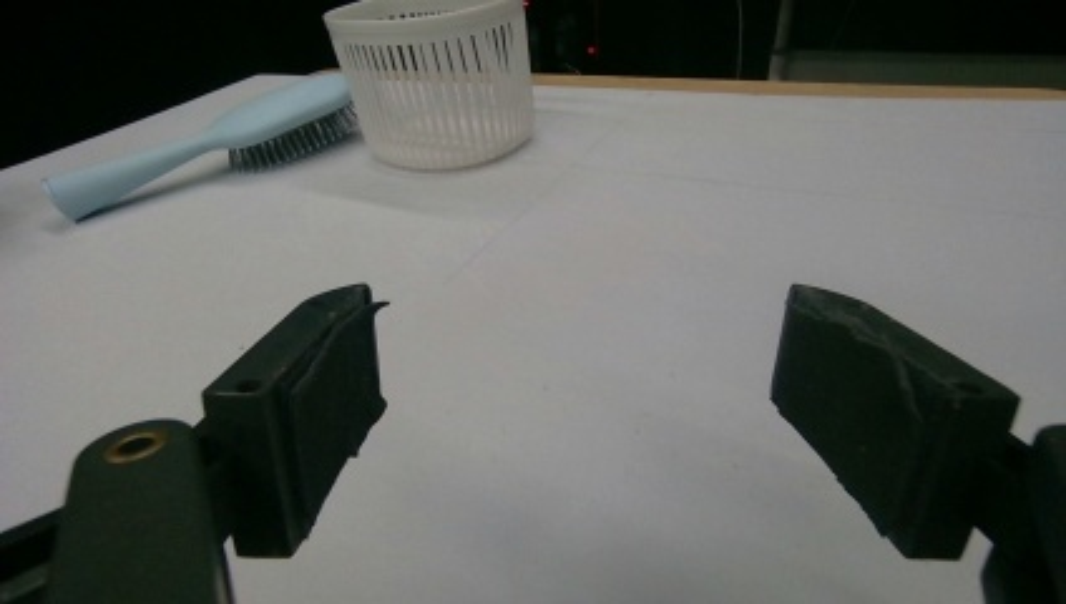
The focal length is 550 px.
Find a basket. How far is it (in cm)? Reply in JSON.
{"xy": [431, 54], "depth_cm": 30.9}
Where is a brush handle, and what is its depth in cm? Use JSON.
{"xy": [91, 190], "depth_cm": 36.1}
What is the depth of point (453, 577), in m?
0.147
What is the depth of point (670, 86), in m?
0.504
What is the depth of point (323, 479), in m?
0.077
